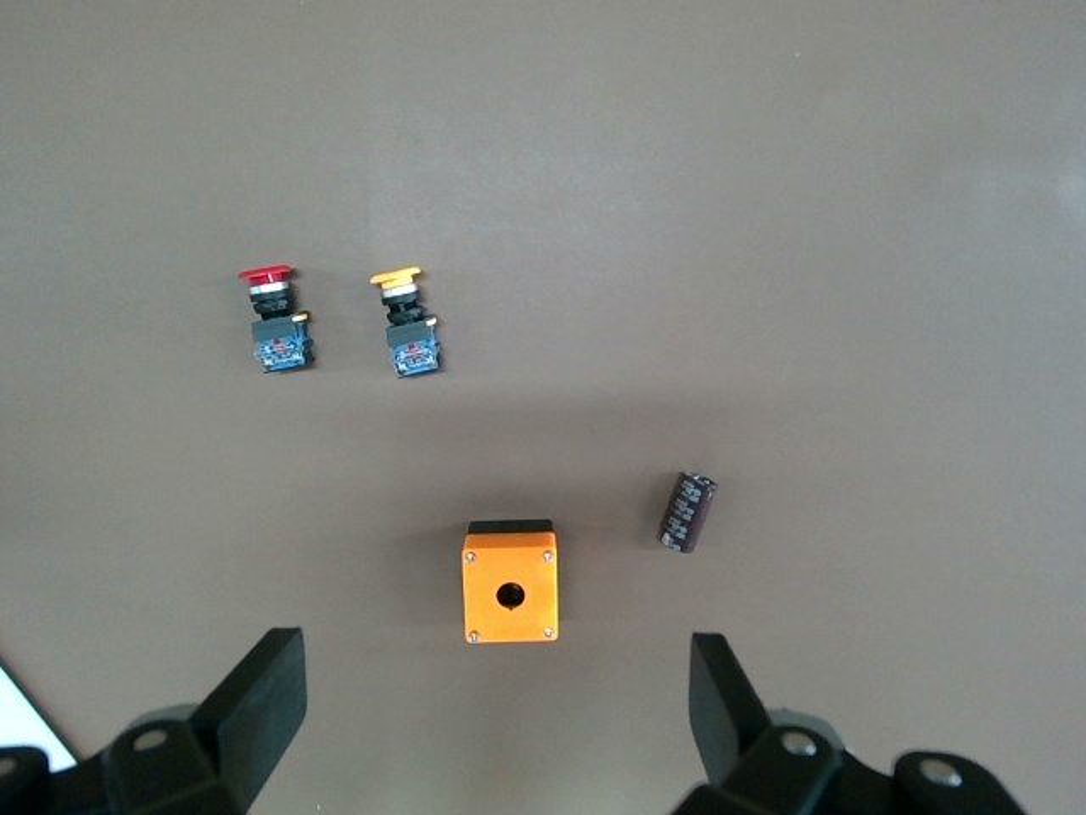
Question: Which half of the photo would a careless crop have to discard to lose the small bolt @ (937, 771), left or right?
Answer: Right

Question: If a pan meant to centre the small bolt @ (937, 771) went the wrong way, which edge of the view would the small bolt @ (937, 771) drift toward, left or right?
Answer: Right

